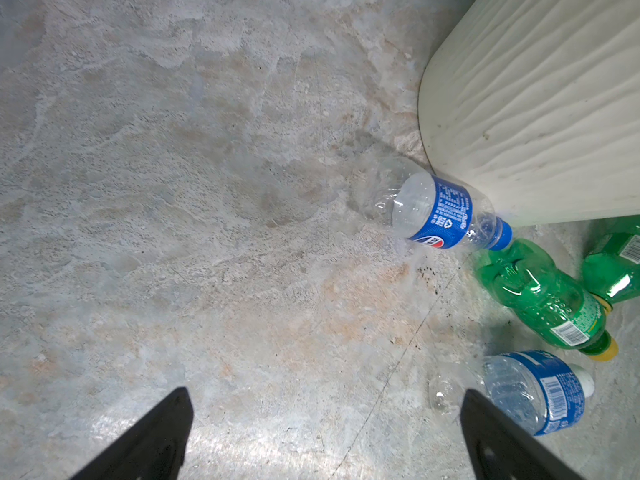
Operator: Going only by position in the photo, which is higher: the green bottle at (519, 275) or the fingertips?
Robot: the green bottle at (519, 275)
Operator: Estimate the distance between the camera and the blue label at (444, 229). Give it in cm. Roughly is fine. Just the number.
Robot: 24
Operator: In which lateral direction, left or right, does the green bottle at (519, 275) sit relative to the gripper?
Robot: right
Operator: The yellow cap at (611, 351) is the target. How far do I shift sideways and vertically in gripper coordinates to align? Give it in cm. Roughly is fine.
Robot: right: 30, then down: 14
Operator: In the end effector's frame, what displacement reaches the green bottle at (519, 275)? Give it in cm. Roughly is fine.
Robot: right: 18, then down: 5, then forward: 15
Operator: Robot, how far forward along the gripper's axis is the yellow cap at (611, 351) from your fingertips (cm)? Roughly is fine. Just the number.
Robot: 14
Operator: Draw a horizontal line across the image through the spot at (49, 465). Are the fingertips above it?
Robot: yes
